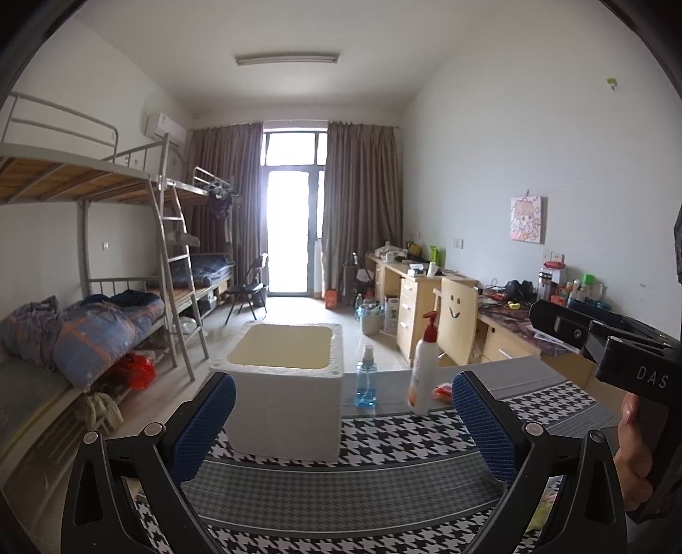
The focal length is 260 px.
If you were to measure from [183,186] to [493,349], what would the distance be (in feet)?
8.09

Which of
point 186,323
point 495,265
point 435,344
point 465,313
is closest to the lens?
point 435,344

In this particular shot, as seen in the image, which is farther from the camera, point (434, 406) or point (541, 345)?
point (541, 345)

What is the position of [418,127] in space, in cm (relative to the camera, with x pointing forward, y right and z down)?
(283.1, 99.6, -222.8)

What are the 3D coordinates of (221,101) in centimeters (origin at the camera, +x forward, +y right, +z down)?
(275.4, -178.0, -287.2)

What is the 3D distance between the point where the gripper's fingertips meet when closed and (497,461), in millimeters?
87

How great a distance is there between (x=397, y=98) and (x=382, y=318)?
312.3 centimetres

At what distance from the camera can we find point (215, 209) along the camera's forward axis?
8.324 feet

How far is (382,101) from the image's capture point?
10.057ft

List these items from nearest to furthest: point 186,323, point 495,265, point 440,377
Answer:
1. point 440,377
2. point 495,265
3. point 186,323

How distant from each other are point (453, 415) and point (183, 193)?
2.73 meters

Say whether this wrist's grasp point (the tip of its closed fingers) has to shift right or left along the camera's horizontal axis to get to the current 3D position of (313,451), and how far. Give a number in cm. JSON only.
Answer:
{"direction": "left", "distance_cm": 4.2}

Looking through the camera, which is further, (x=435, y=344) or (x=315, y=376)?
(x=435, y=344)

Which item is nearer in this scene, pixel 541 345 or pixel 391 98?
pixel 541 345

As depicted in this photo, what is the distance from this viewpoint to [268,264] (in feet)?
12.55

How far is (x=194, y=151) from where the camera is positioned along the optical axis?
10.191 ft

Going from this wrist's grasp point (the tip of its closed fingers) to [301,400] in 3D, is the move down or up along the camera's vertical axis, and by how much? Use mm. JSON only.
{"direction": "down", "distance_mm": 91}

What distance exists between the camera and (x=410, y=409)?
462mm

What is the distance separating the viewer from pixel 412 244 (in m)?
3.07

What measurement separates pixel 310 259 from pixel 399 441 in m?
3.63

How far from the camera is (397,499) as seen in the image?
0.26 m

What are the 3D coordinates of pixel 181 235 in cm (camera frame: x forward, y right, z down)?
(171.0, -124.0, -47.4)

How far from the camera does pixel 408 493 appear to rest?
27.2 centimetres

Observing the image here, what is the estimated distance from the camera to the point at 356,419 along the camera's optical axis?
434 millimetres

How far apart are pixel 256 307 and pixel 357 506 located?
10.770 feet

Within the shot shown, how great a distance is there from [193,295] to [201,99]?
118.44 inches

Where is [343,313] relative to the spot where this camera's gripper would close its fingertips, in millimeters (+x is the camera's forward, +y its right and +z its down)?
(3215, 5, 169)
